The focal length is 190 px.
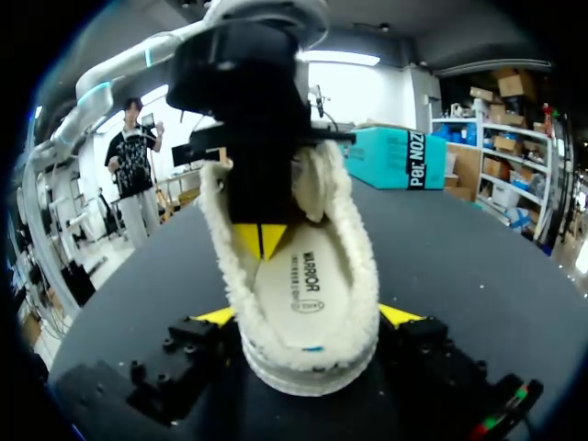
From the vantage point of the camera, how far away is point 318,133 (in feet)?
0.375

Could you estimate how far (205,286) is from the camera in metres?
0.155

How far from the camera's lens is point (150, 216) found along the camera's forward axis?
1.347 m

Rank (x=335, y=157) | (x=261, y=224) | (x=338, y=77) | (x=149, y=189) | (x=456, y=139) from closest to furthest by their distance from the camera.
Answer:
(x=335, y=157) < (x=261, y=224) < (x=149, y=189) < (x=456, y=139) < (x=338, y=77)

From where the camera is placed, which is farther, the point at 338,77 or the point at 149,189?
the point at 338,77

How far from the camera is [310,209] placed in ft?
0.509

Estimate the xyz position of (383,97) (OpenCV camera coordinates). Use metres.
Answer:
(1.452, -2.573, 2.736)

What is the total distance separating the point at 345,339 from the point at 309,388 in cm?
2.6

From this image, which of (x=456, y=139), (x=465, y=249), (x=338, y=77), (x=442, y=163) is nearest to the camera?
(x=465, y=249)

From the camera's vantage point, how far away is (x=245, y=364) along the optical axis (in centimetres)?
8.4

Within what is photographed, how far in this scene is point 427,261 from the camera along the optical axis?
165 millimetres

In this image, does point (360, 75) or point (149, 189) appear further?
point (360, 75)

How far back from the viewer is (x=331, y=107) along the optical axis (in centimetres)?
276.1

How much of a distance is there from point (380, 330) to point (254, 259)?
0.105 m

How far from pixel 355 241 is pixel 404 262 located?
10.3cm

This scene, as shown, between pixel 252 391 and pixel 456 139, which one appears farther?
pixel 456 139

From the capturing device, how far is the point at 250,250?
0.151 metres

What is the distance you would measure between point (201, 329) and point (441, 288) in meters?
0.170

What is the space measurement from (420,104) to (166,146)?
478.8 cm

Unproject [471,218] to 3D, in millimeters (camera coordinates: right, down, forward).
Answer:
(305, -30, 257)

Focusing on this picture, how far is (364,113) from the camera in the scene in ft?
9.366

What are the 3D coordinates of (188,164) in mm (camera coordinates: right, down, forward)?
(-1911, -1134, 2563)

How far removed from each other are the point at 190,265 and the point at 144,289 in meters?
0.064
